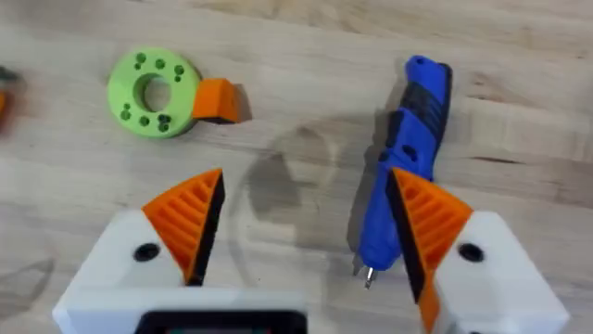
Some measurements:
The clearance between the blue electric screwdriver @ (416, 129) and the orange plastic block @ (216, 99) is 5.3 inches.
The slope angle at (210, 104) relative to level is 30°.
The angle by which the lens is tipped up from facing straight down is 4°.
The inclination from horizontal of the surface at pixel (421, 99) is 19°.
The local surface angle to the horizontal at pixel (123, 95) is 4°.
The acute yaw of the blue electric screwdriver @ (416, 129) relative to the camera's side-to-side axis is 76°.
